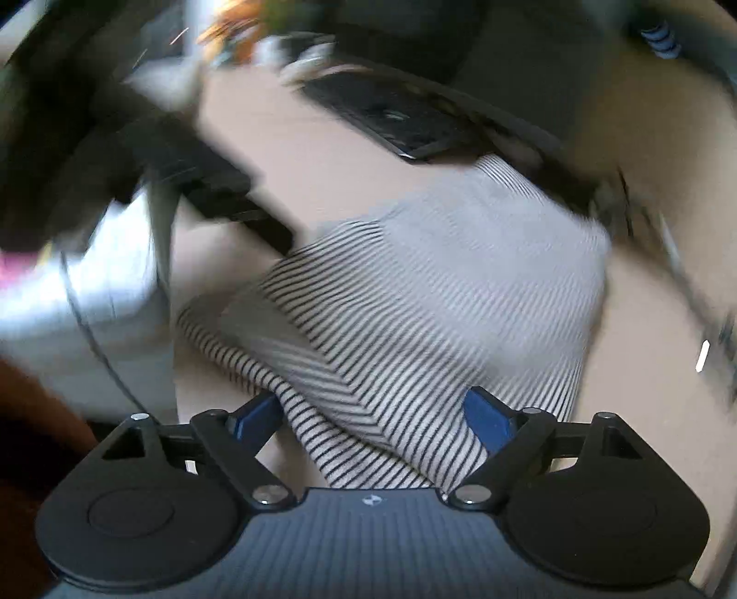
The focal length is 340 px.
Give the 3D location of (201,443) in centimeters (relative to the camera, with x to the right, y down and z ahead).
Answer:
(-4.0, 3.2, 7.7)

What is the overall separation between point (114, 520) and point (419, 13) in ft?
1.871

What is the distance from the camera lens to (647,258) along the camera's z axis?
36.1 centimetres

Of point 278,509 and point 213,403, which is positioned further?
point 213,403

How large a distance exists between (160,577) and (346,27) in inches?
28.60

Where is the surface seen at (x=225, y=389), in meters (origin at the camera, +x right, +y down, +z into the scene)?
(-0.078, 0.041, 0.184)

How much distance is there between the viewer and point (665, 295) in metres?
0.310

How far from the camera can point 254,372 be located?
168 millimetres

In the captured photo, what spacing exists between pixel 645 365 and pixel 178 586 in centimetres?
32.0

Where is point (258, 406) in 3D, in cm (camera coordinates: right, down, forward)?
(-3.8, 3.2, 11.9)

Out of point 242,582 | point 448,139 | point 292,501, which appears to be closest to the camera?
point 242,582

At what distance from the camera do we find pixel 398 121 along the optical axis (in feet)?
1.419

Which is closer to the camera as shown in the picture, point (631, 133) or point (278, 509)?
point (278, 509)

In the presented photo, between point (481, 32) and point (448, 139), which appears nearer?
point (481, 32)

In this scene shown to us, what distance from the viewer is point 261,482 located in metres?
0.062

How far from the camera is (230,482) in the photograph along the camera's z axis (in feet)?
0.201

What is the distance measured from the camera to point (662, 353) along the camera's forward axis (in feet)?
0.784

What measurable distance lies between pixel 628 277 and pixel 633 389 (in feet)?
0.585

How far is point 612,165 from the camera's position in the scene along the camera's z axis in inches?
14.38

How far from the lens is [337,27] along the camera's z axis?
0.510 m

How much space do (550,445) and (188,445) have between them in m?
0.096

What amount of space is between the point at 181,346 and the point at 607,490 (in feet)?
0.719

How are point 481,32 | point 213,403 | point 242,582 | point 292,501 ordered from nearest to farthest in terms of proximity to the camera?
point 242,582 → point 292,501 → point 213,403 → point 481,32
